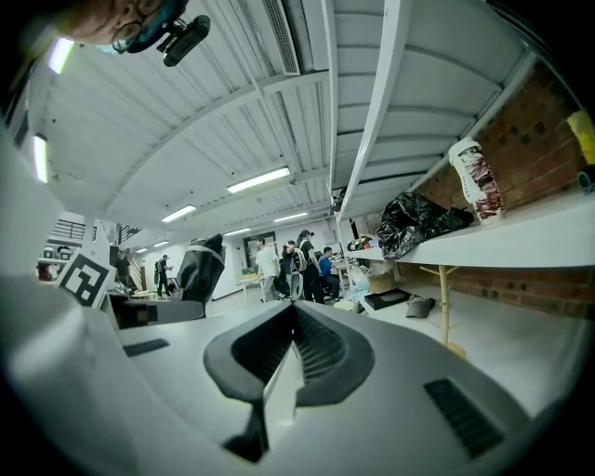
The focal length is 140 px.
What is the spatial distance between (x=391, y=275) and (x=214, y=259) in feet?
4.353

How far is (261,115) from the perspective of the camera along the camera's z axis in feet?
4.907

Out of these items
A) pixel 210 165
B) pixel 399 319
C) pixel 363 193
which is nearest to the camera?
pixel 399 319

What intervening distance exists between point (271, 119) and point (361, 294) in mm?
2357

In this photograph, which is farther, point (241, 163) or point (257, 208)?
point (257, 208)

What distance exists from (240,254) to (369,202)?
17.522 feet

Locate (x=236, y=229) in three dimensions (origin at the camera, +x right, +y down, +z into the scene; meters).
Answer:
(-2.268, -0.203, 5.155)

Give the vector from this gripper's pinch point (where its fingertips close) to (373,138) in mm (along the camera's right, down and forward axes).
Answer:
(282, -395, 297)

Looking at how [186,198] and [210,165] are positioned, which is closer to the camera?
[210,165]

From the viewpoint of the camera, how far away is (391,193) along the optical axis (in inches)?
41.57

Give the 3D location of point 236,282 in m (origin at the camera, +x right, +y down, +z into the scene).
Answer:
(-2.526, 2.046, 5.582)

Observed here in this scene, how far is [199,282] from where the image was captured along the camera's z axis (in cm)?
18.1

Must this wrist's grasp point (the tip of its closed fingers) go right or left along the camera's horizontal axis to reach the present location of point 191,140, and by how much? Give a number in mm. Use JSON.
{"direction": "left", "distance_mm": 1504}

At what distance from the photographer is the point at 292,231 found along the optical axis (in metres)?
5.431

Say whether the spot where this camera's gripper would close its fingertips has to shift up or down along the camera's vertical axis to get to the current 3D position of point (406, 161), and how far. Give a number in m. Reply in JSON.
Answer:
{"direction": "up", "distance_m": 0.456}

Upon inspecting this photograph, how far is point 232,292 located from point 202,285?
6126 millimetres

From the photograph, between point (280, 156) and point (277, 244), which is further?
point (277, 244)

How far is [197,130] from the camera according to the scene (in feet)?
4.638

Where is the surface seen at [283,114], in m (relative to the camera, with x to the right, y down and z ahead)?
(-0.168, -1.607, 1.545)

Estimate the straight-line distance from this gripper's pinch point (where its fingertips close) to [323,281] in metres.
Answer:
2.973

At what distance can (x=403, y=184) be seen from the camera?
0.881m

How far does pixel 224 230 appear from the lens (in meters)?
5.162

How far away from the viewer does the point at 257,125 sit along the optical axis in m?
1.640

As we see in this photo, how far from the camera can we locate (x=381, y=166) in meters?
0.640

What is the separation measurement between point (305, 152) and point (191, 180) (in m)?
2.344

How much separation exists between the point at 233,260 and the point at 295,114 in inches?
219.49

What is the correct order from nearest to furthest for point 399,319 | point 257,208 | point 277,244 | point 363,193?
point 399,319, point 363,193, point 257,208, point 277,244
